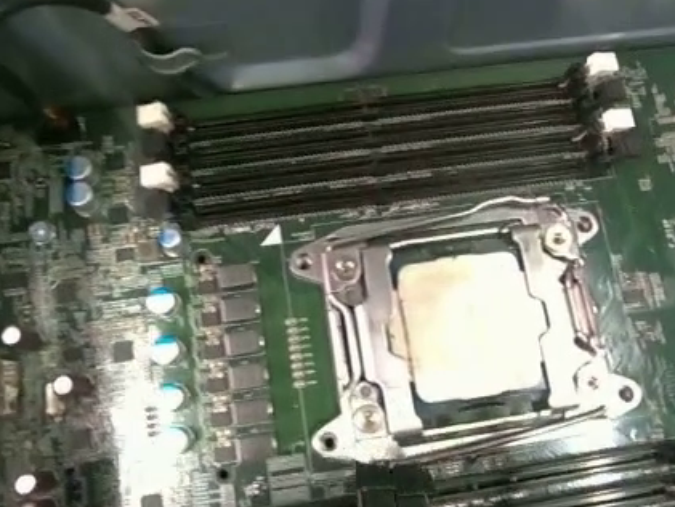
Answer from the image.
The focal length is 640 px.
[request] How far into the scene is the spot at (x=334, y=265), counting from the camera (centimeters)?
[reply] 20.2cm
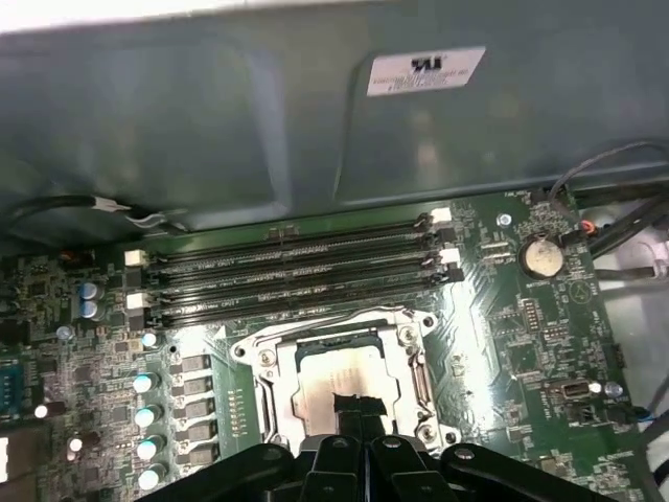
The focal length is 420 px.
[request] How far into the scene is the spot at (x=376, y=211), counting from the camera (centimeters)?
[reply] 22.0cm
